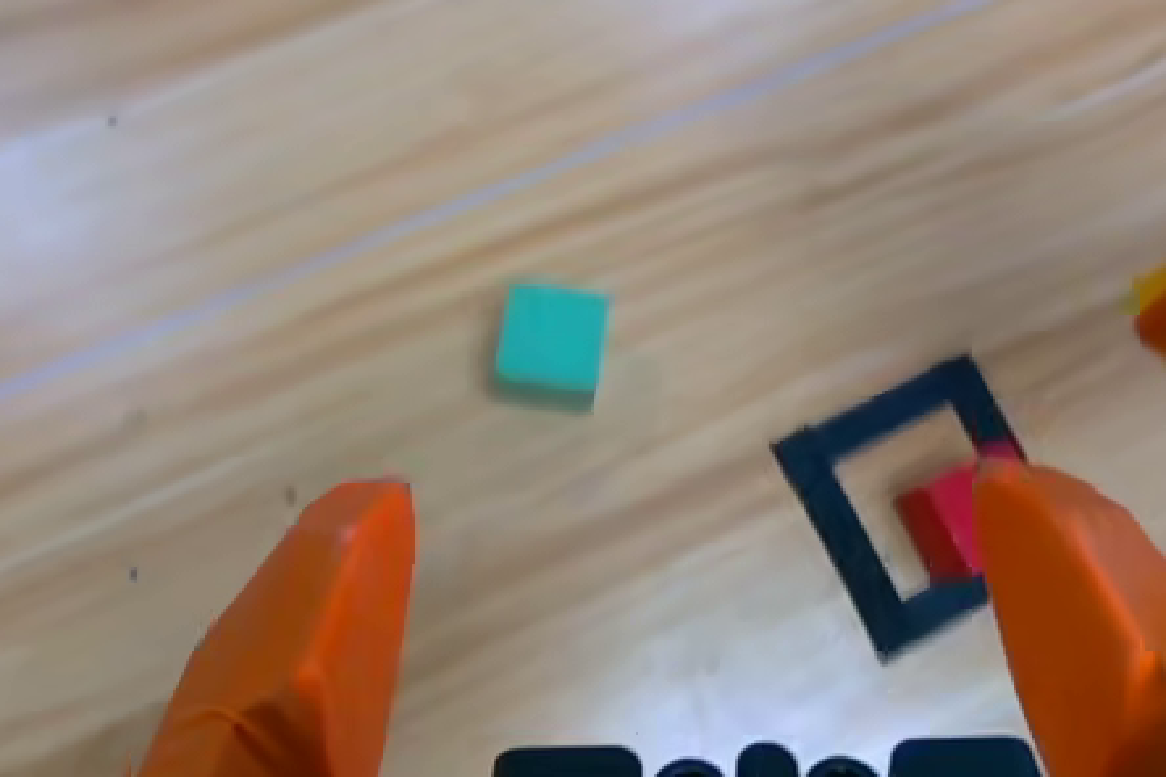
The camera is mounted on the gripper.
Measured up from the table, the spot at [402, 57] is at 0 millimeters.
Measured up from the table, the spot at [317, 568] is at 309 millimeters.
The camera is 425 millimeters above the table.
